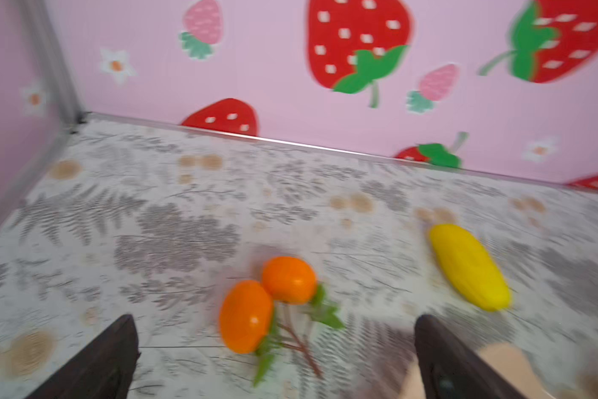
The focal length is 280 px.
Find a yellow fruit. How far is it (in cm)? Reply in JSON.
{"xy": [469, 268], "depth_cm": 34.8}
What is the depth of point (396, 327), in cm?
32.9
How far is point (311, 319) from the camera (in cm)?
32.3
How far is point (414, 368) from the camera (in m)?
0.273
